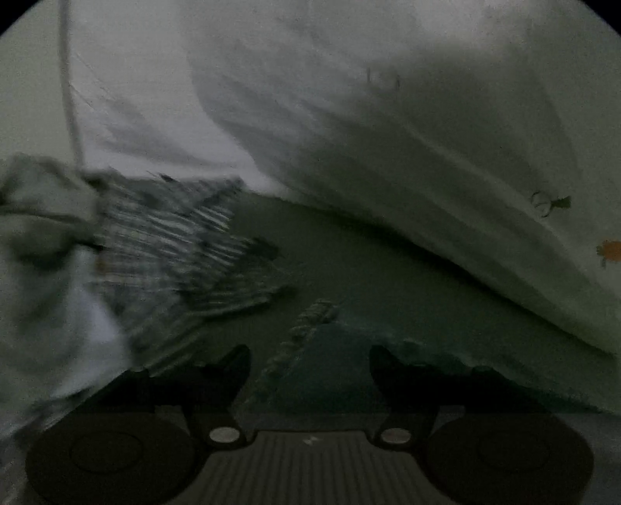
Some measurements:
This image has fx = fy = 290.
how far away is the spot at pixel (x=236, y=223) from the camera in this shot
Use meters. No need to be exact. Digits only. 0.27
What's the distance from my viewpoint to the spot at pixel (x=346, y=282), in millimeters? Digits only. 253
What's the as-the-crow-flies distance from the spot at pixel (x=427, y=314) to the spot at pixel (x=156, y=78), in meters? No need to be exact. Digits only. 0.37
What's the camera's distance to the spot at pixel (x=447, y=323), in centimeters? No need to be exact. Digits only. 24
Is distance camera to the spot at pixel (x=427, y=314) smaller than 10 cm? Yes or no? No
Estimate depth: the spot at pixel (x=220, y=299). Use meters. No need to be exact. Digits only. 0.21
